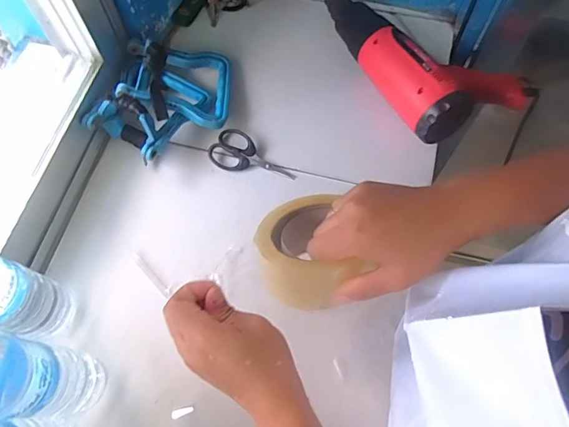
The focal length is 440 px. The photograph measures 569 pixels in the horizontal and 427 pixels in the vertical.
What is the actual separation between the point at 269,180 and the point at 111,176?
0.198 m

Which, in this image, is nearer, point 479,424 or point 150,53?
point 479,424

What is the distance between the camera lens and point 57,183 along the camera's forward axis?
514 mm

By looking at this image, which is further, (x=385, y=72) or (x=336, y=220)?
(x=385, y=72)

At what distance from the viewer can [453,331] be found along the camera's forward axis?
0.848ft

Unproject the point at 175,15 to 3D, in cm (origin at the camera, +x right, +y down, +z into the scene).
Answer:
(-16.1, -29.3, 65.2)

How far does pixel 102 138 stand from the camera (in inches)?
21.96

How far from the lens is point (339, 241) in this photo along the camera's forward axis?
1.101 feet

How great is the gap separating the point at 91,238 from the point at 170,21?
13.51 inches

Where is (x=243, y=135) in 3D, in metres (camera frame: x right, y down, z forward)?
(-0.052, -0.100, 0.565)

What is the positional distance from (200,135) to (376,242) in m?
0.330

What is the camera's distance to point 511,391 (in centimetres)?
21.0

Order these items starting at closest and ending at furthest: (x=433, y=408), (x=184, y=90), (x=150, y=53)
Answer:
(x=433, y=408)
(x=150, y=53)
(x=184, y=90)

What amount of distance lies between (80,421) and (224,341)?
0.244 metres

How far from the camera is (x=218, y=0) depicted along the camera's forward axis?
0.655 meters

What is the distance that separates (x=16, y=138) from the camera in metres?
0.756

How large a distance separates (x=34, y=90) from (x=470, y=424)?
0.855m

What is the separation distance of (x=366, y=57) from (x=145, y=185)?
1.076 feet

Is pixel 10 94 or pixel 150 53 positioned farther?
pixel 10 94

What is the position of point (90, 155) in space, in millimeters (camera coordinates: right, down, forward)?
(-240, -71, 546)

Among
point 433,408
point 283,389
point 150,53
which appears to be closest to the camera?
point 433,408

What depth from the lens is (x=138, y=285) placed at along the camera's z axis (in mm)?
500

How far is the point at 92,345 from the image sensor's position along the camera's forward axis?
0.473 m
